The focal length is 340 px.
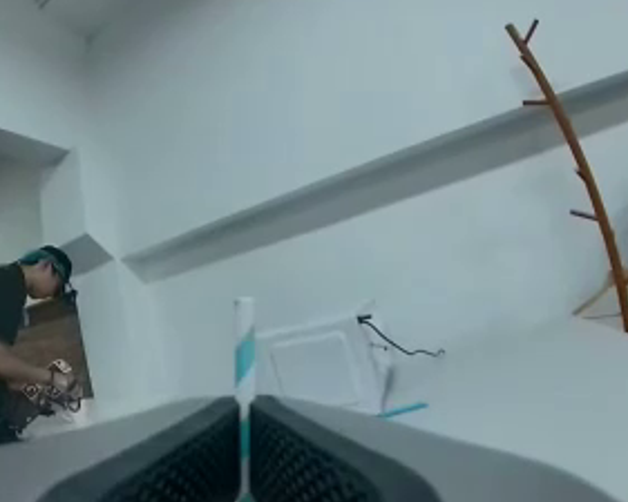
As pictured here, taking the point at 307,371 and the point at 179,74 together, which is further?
the point at 179,74

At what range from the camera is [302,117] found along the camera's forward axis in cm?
129.3

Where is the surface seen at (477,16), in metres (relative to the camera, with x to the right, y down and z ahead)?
(0.670, -0.879, 1.117)

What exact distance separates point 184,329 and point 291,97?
1.20 metres

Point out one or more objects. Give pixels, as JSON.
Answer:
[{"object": "teal-and-white striped straw", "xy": [244, 489]}]

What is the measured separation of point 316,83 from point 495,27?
0.73m

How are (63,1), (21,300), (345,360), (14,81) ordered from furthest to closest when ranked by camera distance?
(63,1), (14,81), (21,300), (345,360)

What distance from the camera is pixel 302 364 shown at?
790mm

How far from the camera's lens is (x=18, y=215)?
1915 millimetres

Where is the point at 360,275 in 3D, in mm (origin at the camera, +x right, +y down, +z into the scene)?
(186, 97, 1350)

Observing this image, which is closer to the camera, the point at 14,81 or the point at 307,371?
the point at 307,371

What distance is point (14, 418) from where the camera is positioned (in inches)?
31.31

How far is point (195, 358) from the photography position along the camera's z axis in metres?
1.55

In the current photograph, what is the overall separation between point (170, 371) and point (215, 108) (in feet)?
4.38

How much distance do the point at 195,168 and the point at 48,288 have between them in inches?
32.14

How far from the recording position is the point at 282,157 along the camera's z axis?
130.8 centimetres

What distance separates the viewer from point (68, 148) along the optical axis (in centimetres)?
143.9

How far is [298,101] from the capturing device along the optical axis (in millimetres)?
1300
